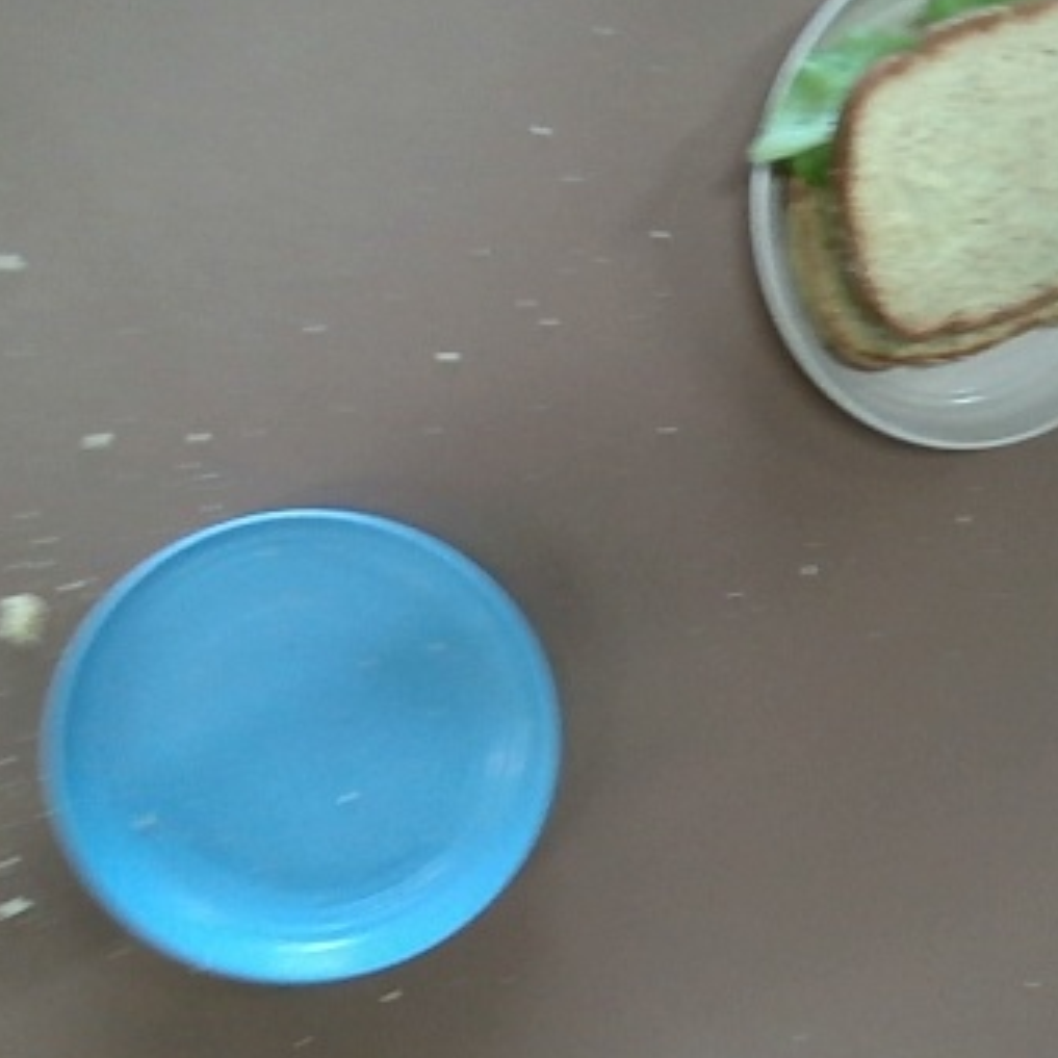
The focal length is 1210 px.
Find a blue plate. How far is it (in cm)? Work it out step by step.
Position in the image: (301, 728)
Opposite edges: (45, 745), (560, 745)
Apparent size = 560 - 45 = 515 px
Physical size ~ 20.2 cm
Distance from the camera = focal length * physical size / apparent size = 1210 * 20.2 / 515 = 47.5 cm
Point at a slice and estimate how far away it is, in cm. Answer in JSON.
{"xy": [1009, 170], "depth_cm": 44.6}
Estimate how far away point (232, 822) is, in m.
0.50
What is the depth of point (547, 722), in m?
0.50
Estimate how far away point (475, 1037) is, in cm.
55.4
